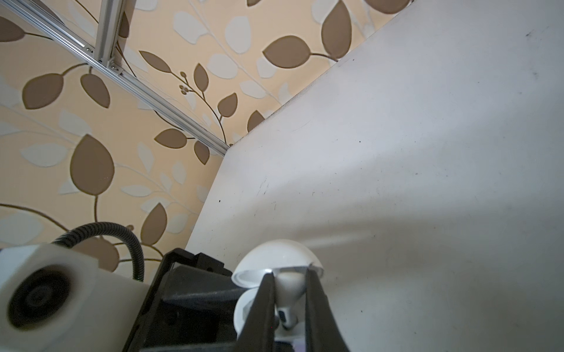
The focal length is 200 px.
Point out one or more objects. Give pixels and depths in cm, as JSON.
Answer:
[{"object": "held white earbud", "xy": [286, 289], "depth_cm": 8.9}]

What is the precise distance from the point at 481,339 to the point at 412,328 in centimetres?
3.7

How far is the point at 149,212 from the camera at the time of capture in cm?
56.5

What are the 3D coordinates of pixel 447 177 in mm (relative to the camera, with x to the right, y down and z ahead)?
(138, 5, 173)

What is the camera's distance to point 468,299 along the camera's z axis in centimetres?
12.8

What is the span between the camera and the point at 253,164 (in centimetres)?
49.6

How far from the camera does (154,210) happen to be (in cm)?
57.5

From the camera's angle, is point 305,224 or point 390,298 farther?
point 305,224

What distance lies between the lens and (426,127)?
210 mm

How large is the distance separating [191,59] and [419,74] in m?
0.543

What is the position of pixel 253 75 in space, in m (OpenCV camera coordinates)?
(-0.098, -0.244, 0.542)

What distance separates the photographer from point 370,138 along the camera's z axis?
0.846 feet

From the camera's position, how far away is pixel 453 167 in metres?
0.173

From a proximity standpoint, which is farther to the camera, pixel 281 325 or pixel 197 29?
pixel 197 29

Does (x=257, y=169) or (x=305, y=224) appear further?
(x=257, y=169)

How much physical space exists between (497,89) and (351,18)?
12.99 inches

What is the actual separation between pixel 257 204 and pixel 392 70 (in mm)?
307

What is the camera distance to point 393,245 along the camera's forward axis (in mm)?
176
